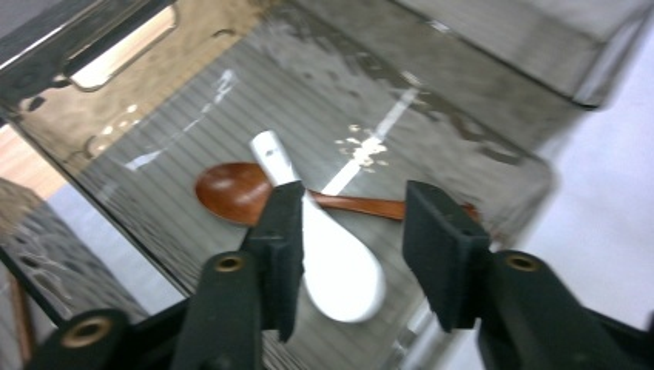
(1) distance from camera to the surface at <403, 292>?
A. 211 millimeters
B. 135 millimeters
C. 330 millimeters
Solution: A
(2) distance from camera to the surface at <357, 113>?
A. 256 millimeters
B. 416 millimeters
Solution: A
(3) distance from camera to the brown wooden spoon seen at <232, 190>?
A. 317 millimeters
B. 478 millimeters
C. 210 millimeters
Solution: C
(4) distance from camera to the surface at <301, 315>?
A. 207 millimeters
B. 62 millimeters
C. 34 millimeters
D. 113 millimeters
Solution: A
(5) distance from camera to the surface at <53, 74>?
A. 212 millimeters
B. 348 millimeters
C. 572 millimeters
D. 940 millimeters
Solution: A
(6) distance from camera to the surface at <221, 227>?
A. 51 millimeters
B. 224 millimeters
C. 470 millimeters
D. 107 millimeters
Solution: B
